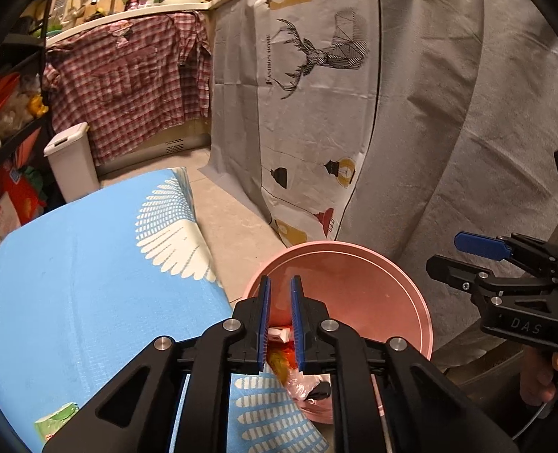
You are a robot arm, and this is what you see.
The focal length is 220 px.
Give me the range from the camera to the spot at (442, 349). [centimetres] 27.3
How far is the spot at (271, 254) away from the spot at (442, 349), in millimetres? 525
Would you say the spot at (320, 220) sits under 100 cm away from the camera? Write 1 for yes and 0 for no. 1
